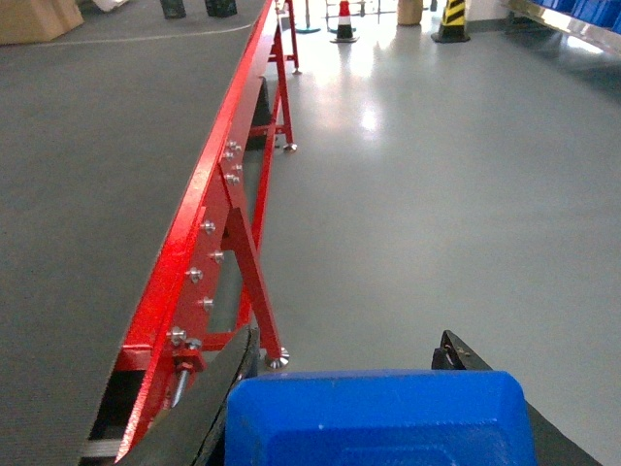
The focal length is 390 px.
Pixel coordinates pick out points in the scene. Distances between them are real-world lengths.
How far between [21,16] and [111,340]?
1445mm

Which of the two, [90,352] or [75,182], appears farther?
[75,182]

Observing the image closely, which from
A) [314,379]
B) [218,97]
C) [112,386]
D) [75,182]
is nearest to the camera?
[314,379]

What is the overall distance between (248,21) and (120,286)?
49.34 inches

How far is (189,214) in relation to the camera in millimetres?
523

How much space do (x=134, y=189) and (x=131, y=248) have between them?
0.466 ft

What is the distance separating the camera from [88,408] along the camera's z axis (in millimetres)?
325

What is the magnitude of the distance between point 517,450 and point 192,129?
757 millimetres

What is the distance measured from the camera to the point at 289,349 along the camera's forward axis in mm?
1294

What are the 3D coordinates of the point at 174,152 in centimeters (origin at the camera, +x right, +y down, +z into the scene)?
(-24.3, -15.3, 66.1)

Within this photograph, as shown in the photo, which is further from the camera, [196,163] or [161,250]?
[196,163]

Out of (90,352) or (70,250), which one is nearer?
(90,352)

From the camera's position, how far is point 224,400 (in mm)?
70

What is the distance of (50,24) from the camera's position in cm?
135.1

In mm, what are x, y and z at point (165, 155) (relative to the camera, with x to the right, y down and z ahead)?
(-255, -147, 655)

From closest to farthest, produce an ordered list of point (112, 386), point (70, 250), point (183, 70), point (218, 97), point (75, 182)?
point (112, 386) < point (70, 250) < point (75, 182) < point (218, 97) < point (183, 70)

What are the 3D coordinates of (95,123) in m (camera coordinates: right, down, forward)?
(-0.449, -0.242, 0.786)

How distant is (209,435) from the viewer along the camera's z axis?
0.209 ft

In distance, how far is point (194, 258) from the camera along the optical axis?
47.5 centimetres

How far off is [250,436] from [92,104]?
100.9cm

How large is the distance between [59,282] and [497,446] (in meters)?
0.501

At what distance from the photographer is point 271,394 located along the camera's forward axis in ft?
0.197

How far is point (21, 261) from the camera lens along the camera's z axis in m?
0.475
